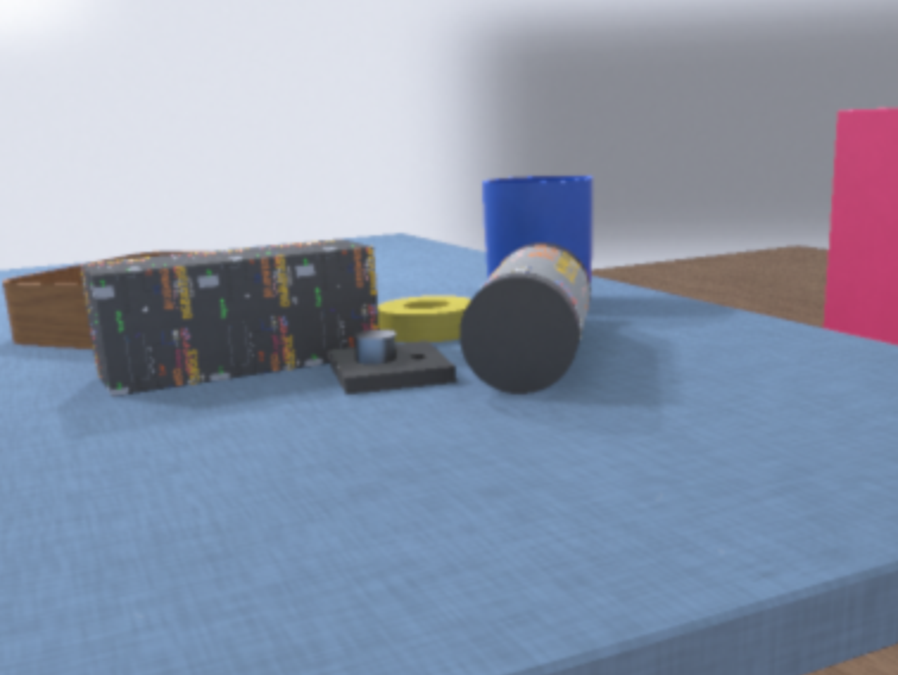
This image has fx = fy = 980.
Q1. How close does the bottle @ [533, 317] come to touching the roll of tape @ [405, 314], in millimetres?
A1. approx. 21 mm

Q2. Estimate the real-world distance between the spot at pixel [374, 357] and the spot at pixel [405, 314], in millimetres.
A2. approx. 96 mm

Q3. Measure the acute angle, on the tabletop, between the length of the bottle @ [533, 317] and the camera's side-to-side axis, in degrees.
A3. approx. 80 degrees

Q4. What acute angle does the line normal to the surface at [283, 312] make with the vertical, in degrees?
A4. approx. 90 degrees

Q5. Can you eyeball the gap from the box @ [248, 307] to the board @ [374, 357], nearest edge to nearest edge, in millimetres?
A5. approx. 5 mm

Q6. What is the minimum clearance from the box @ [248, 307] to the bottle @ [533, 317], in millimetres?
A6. approx. 65 mm

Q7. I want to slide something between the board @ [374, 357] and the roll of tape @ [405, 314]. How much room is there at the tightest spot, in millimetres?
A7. approx. 37 mm

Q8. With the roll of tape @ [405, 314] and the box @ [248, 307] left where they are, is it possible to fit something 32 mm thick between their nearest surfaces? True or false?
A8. false

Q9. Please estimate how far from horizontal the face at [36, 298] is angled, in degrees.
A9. approx. 89 degrees

